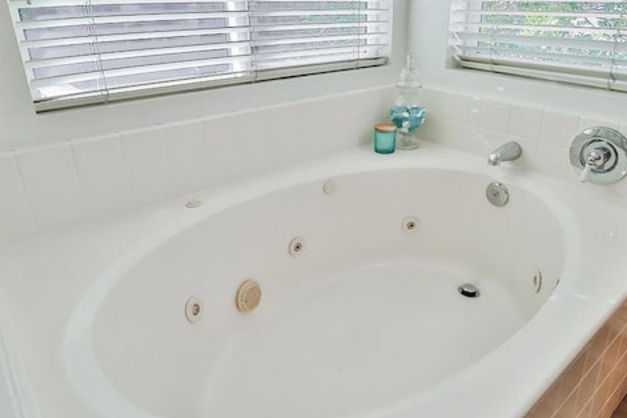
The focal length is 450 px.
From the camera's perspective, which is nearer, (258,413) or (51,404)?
(51,404)

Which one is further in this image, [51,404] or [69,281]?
[69,281]

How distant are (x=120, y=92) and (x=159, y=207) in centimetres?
32

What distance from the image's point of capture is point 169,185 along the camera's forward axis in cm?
131

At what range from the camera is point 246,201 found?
1342mm

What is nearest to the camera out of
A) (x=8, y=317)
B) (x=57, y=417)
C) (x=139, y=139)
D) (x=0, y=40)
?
(x=57, y=417)

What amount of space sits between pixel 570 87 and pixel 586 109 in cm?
9

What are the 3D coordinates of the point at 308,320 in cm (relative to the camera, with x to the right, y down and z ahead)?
(-1, 35, 145)

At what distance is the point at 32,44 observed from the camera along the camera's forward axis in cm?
104

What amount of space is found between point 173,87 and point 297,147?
1.51 feet

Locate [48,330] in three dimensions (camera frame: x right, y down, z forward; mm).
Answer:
(-456, 209, 838)

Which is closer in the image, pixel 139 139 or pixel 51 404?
pixel 51 404

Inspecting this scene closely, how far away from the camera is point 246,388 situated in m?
1.22

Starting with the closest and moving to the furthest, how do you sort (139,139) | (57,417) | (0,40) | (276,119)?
(57,417), (0,40), (139,139), (276,119)

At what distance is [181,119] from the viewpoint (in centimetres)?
129

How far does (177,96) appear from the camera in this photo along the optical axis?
4.16 ft

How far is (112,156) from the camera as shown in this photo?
119cm

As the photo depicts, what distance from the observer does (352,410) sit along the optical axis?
1.14 m

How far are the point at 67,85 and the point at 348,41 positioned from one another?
0.93m

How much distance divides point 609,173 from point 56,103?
4.93 ft

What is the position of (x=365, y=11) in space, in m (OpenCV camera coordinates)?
(0.19, -0.74, 1.62)

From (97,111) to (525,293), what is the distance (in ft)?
4.44

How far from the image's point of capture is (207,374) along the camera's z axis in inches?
48.9
